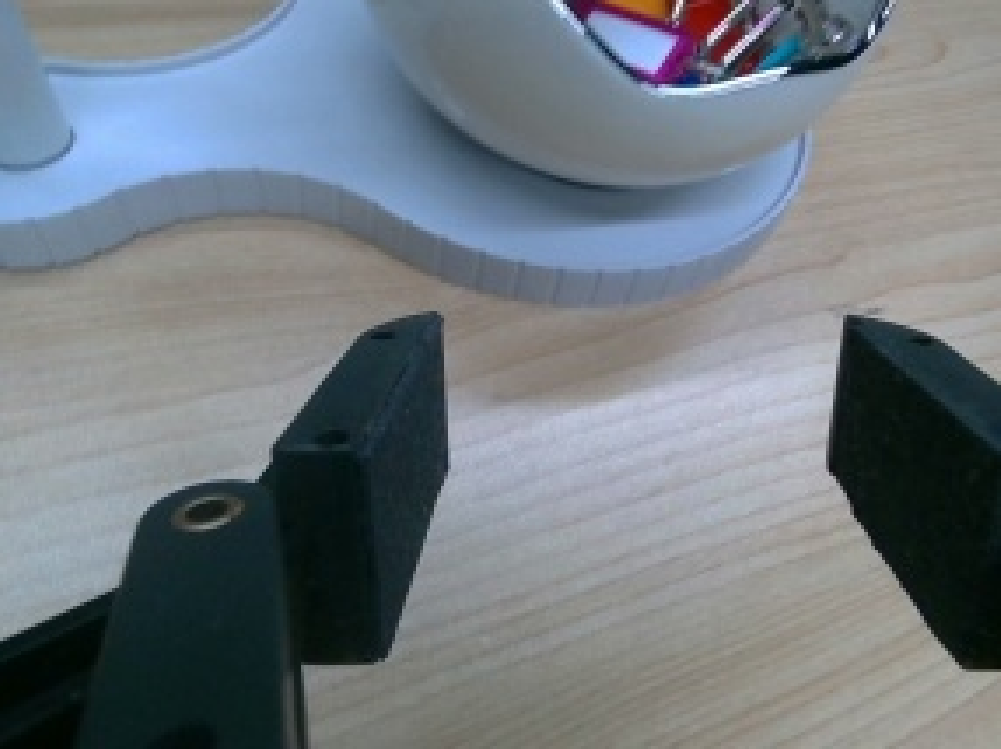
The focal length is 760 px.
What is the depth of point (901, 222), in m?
0.251
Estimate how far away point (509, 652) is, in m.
0.153
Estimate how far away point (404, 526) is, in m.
0.081
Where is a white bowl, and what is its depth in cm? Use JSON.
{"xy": [502, 57], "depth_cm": 15.3}
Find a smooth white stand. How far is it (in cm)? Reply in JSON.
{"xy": [274, 124], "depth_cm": 20.1}
